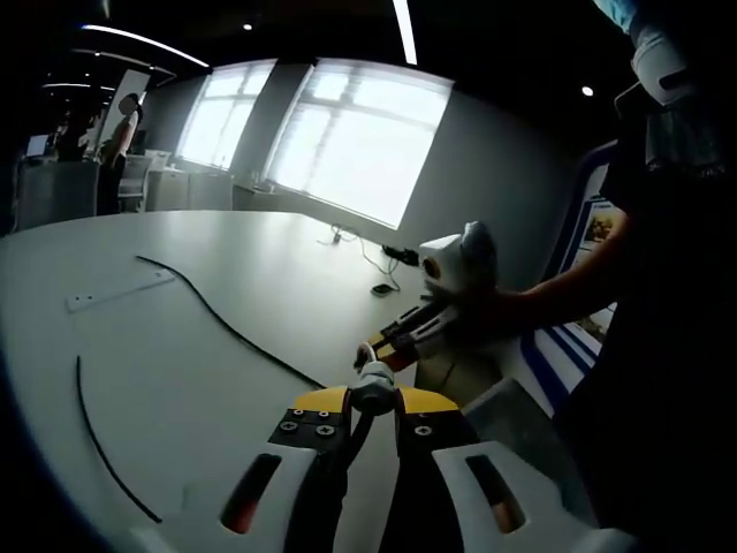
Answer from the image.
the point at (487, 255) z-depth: 0.223 meters
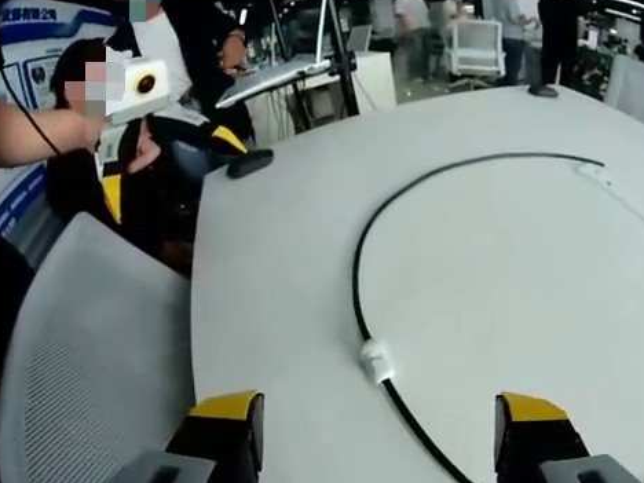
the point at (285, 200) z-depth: 0.428 meters
